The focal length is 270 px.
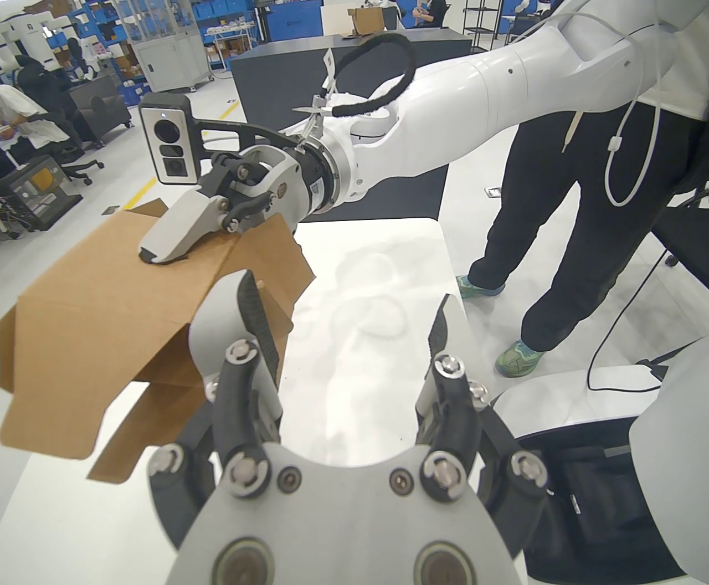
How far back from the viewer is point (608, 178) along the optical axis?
0.510 m

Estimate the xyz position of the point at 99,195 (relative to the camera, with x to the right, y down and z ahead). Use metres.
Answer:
(-2.175, -0.891, 2.211)

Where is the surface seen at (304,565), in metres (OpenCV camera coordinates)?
(-0.008, 0.049, 0.045)

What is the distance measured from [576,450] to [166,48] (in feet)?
20.945

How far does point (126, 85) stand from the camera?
4.025m

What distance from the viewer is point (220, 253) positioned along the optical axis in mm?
154

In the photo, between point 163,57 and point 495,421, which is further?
point 163,57

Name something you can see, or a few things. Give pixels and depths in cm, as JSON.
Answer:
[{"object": "carton", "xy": [111, 277], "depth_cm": 13.2}, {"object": "table", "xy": [376, 265], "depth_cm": 47.0}]

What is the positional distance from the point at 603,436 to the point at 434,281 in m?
0.631

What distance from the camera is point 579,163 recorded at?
564 mm

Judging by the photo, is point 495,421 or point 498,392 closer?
point 495,421

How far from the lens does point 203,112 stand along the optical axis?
11.462 feet

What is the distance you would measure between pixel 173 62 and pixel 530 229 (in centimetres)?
587.6

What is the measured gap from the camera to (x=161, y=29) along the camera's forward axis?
3744mm

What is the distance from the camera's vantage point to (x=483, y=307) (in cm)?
120.4

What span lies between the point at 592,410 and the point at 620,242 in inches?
15.88

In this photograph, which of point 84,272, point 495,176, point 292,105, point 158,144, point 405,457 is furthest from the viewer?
point 495,176

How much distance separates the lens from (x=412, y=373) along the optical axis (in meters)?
0.345
